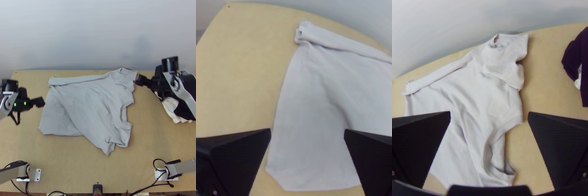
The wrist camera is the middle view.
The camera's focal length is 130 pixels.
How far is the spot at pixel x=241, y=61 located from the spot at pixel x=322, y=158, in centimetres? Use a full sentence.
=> The spot at pixel x=241, y=61 and the spot at pixel x=322, y=158 are 27.8 cm apart.
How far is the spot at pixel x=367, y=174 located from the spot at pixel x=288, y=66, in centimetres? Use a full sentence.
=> The spot at pixel x=367, y=174 and the spot at pixel x=288, y=66 are 25.5 cm apart.
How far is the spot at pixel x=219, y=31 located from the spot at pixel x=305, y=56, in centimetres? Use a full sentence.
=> The spot at pixel x=219, y=31 and the spot at pixel x=305, y=56 are 25.5 cm apart.
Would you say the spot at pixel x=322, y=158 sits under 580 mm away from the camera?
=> Yes.
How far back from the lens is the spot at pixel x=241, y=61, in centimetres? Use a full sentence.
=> The z-distance from the camera to the spot at pixel x=241, y=61 is 26.0 cm.
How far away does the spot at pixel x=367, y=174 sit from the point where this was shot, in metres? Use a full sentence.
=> The camera sees the spot at pixel x=367, y=174 at a depth of 0.061 m.
